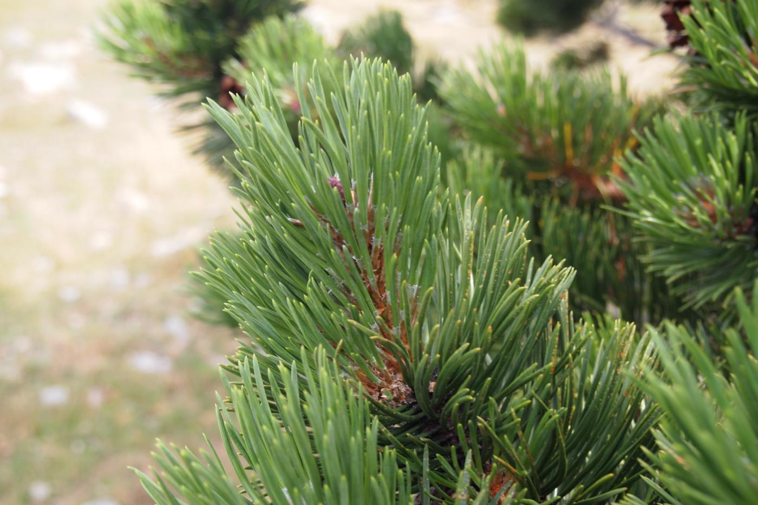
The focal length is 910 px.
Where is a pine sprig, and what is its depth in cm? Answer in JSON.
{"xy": [404, 317], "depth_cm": 28.8}
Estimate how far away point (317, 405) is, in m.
0.256
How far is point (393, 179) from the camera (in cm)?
27.9
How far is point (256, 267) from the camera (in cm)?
29.1
